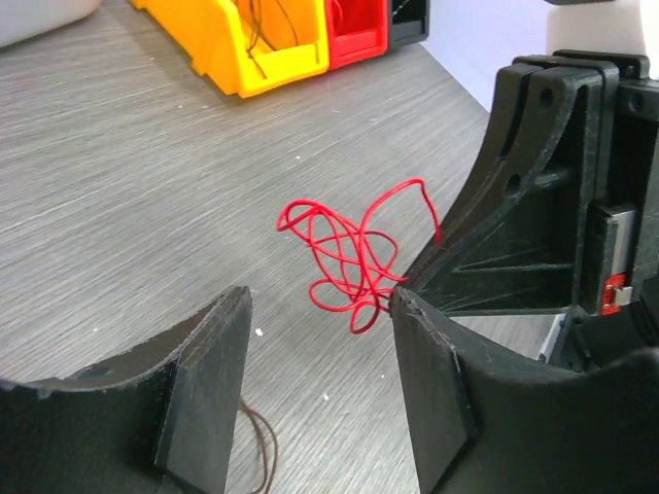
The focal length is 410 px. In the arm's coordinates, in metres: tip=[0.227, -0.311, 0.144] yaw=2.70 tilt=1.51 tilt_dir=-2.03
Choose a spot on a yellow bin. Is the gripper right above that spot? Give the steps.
Yellow bin: at (232, 43)
Where the gripper would land: (235, 392)
Gap right in the picture ~ -0.055 m
Gap up in the picture ~ 0.243 m
Picture right, in the arm's axes = (cos(yaw), sin(yaw)) = (cos(2.70), sin(2.70)) = (-0.904, 0.427)
Picture up, in the arm's axes = (-sin(yaw), cos(yaw)) = (-0.427, -0.904)
Move = gap right * picture right + gap up * picture up = -0.055 * (-0.904, 0.427) + 0.243 * (-0.427, -0.904) = (-0.054, -0.243) m
New position = tip + move = (0.227, -0.311) + (-0.054, -0.243) = (0.173, -0.554) m
Length of the move = sqrt((-0.054)**2 + (-0.243)**2) = 0.249 m
Lined up (within 0.02 m)? 0.249 >= 0.02, so no
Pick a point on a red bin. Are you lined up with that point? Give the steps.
Red bin: at (357, 23)
Where the gripper would land: (235, 392)
Gap right in the picture ~ 0.074 m
Gap up in the picture ~ 0.428 m
Picture right, in the arm's axes = (cos(yaw), sin(yaw)) = (cos(2.70), sin(2.70)) = (-0.904, 0.427)
Picture up, in the arm's axes = (-sin(yaw), cos(yaw)) = (-0.427, -0.904)
Move = gap right * picture right + gap up * picture up = 0.074 * (-0.904, 0.427) + 0.428 * (-0.427, -0.904) = (-0.250, -0.355) m
New position = tip + move = (0.227, -0.311) + (-0.250, -0.355) = (-0.023, -0.666) m
Length of the move = sqrt((-0.250)**2 + (-0.355)**2) = 0.434 m
Lined up (within 0.02 m)? 0.434 >= 0.02, so no
